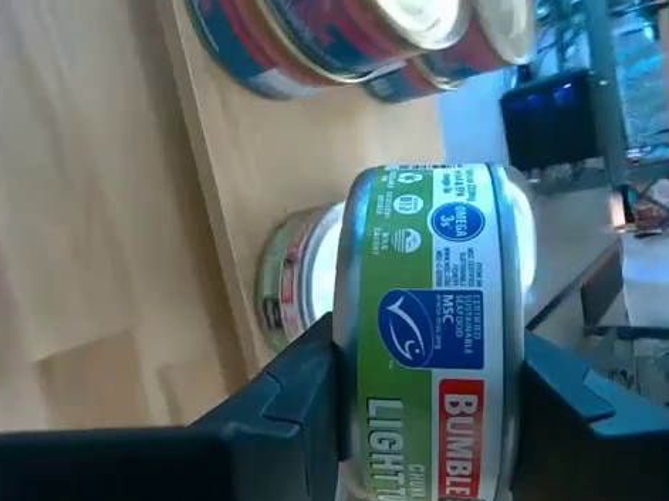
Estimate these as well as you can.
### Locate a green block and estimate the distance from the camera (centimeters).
not in frame

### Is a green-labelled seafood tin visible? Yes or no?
yes

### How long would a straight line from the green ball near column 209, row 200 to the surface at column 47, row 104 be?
not in the image

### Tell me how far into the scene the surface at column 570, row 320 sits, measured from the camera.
326.5 cm

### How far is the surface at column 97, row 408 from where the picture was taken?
20.2 cm

